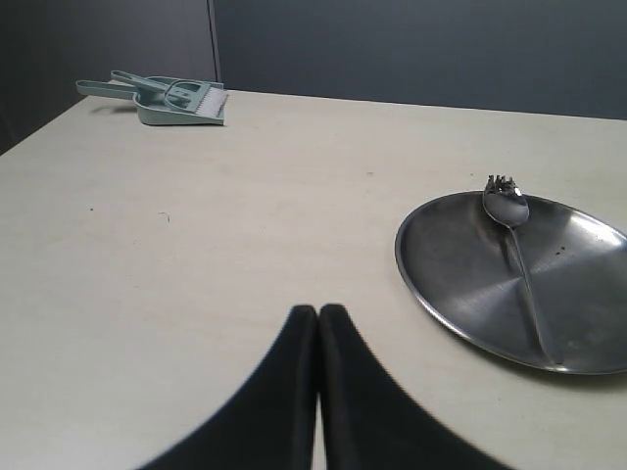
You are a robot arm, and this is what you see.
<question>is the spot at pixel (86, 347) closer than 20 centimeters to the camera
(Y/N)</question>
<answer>N</answer>
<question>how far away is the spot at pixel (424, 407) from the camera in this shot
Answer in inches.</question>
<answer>Estimated at 11.6 inches.</answer>
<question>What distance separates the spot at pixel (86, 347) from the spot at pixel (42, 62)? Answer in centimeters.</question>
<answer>Roughly 103.5 centimeters.</answer>
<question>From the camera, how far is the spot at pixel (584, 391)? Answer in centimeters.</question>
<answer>Its depth is about 30.6 centimeters.</answer>
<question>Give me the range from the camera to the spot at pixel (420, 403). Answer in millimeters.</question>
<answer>It's about 296 millimeters away.</answer>
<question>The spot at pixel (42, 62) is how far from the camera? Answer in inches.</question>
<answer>Maybe 44.6 inches.</answer>
